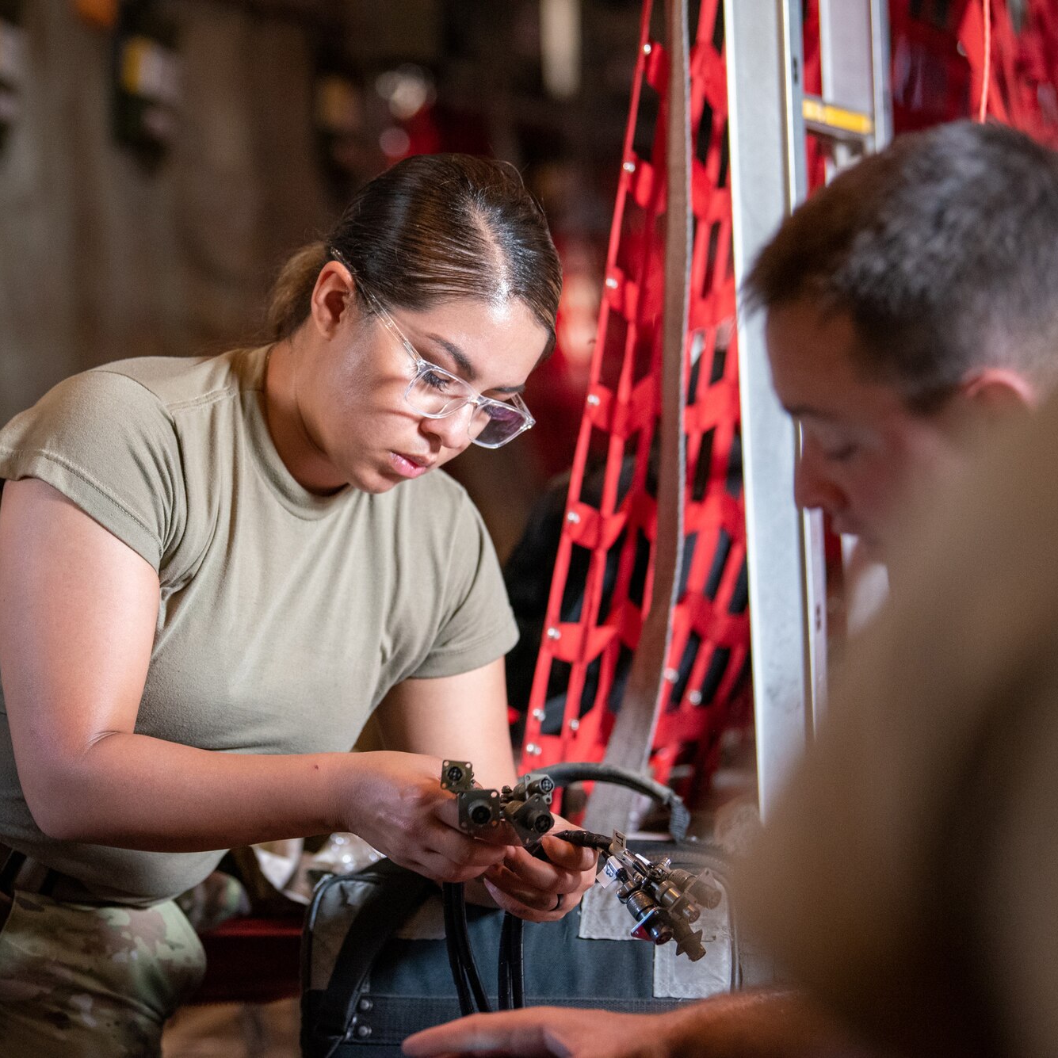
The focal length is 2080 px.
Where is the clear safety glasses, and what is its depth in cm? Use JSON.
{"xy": [450, 388], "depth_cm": 140.2}
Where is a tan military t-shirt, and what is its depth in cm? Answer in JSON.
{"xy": [225, 596], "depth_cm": 140.1}
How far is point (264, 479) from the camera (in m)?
1.435
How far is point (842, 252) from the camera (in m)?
1.095
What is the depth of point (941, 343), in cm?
108.0
